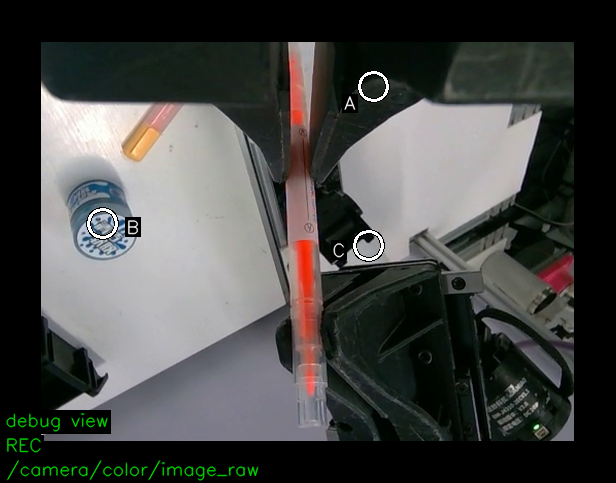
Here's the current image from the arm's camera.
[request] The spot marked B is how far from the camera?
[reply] I'd estimate 40.7 cm.
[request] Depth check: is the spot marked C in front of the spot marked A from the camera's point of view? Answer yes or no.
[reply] no
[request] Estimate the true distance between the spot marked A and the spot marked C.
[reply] About 73.2 cm apart.
